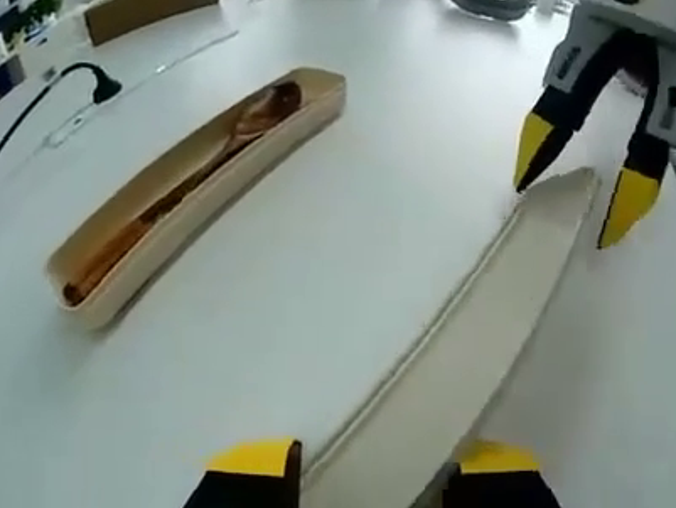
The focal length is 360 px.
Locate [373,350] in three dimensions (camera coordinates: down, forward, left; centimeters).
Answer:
(3.9, 14.1, -1.4)

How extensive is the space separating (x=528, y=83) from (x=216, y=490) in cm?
42.2

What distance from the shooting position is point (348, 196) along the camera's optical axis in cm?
19.6

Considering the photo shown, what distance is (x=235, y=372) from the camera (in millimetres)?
136

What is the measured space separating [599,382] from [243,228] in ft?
0.63

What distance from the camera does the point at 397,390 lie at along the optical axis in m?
0.12

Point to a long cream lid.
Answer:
(449,350)

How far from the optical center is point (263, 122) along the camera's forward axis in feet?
0.70

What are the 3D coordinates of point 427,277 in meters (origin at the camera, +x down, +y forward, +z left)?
(0.011, 0.162, -0.041)

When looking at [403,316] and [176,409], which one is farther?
[403,316]

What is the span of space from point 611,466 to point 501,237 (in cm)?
12.9

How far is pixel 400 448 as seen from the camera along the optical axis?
0.09m

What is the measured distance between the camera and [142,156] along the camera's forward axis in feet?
0.77

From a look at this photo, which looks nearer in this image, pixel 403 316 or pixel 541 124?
pixel 403 316

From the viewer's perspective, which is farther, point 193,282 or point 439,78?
point 439,78

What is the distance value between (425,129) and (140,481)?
26.8cm

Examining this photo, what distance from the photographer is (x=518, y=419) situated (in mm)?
119

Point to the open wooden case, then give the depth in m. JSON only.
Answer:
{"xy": [196, 191], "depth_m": 0.170}

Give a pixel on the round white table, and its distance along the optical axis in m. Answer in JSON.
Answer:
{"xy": [245, 358], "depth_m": 0.139}

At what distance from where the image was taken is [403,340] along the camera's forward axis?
14.3cm
